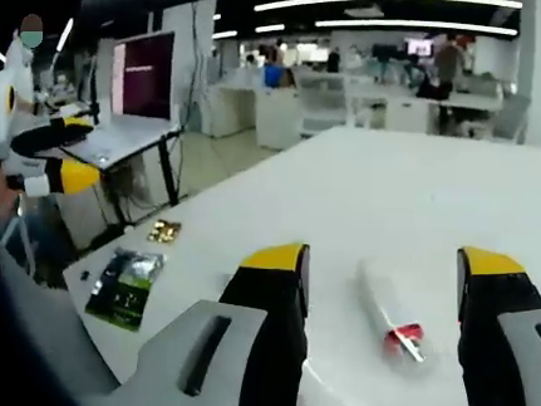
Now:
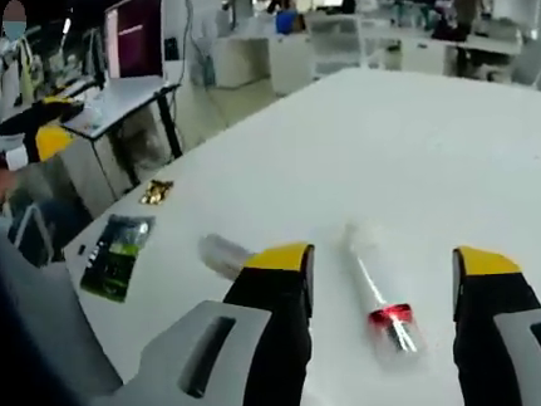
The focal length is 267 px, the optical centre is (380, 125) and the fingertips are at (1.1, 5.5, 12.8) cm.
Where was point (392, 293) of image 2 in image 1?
[402, 316]
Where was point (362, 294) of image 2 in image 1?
[375, 319]
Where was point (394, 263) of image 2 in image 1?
[402, 292]
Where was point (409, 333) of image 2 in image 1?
[419, 347]
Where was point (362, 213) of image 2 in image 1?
[367, 252]
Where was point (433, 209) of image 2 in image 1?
[430, 249]
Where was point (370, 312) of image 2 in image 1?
[384, 333]
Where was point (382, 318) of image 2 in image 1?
[394, 337]
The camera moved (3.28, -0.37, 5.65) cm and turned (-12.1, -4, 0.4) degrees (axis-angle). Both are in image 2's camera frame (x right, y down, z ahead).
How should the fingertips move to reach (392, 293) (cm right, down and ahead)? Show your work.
In image 1: (402, 316)
Lens distortion: too large to triangulate
Depth ≈ 19.4 cm
Right of the camera ≈ 1.0 cm
Down from the camera ≈ 14.2 cm
Offset = (right, down, depth) − fingertips = (1.0, 14.2, 19.4) − (1.1, 5.5, 12.8) = (-0.1, 8.7, 6.6) cm
Between the fingers? no
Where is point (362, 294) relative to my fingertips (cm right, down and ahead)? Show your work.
In image 1: (375, 319)
Lens distortion: too large to triangulate
Depth ≈ 20.8 cm
Right of the camera ≈ -1.6 cm
Down from the camera ≈ 15.4 cm
Offset = (right, down, depth) − fingertips = (-1.6, 15.4, 20.8) − (1.1, 5.5, 12.8) = (-2.7, 9.9, 8.0) cm
Between the fingers? no
